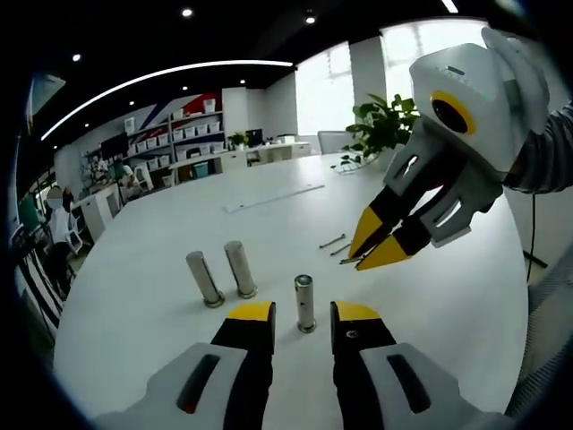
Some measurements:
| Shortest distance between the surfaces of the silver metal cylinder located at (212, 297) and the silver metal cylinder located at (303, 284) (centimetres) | 8.8 centimetres |
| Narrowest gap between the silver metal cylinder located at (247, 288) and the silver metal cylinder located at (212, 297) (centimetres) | 1.6 centimetres |
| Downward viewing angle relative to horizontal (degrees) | 24 deg |
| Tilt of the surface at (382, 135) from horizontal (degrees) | 82 deg |
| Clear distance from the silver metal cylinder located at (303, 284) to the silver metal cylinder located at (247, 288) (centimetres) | 6.4 centimetres |
